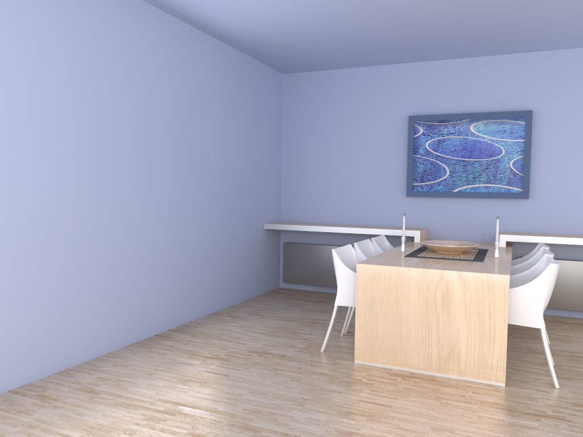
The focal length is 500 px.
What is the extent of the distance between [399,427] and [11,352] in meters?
2.30

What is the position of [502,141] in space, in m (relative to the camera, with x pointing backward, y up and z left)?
(-5.26, 0.80, -2.20)

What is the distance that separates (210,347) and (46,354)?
117 cm

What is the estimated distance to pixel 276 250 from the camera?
249 inches

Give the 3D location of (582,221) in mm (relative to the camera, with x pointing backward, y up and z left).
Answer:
(-5052, -26, -2914)

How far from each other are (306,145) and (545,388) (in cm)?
389

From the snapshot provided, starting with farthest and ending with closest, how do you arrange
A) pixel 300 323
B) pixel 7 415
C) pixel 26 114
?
pixel 300 323 > pixel 26 114 > pixel 7 415

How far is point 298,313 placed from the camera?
5.07 metres

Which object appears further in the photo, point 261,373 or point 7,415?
point 261,373

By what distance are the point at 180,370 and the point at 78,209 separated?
130cm

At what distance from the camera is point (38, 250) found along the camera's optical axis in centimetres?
317

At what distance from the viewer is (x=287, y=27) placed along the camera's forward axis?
452 cm

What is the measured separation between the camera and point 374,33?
4.67 metres

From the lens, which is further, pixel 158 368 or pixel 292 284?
pixel 292 284

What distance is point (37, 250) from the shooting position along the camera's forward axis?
3168 millimetres

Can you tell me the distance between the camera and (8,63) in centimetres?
294

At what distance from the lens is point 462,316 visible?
332 centimetres

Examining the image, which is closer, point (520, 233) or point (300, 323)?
point (300, 323)

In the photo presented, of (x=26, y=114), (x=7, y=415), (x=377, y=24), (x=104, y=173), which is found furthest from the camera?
(x=377, y=24)

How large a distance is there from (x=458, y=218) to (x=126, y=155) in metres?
3.56

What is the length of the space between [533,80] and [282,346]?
373 cm

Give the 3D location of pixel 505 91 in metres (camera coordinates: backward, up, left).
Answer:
(-5.30, 1.33, -2.24)

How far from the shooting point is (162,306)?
4315 mm
